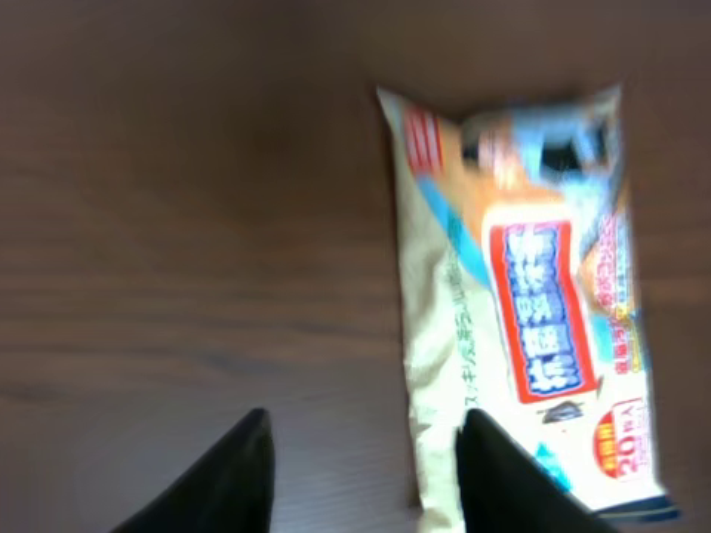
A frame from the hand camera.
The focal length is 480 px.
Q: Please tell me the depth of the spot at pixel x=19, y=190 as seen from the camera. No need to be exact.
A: 8 inches
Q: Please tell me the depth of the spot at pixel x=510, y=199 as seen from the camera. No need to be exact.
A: 8 inches
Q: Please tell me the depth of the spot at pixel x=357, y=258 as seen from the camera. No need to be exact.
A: 9 inches
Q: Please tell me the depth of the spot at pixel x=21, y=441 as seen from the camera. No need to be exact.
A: 8 inches
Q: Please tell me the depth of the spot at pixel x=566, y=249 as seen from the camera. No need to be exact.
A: 9 inches
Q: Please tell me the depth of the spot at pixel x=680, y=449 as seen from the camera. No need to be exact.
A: 10 inches
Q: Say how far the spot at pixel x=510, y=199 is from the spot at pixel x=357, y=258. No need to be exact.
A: 3 inches
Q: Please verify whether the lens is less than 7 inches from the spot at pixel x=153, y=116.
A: no
